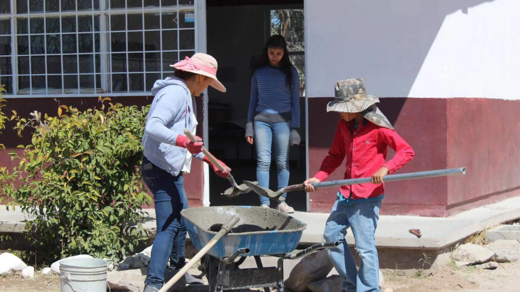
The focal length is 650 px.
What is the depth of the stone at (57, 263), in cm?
595.7
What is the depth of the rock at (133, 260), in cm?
596.9
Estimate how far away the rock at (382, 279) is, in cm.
564.5
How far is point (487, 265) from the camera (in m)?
6.242
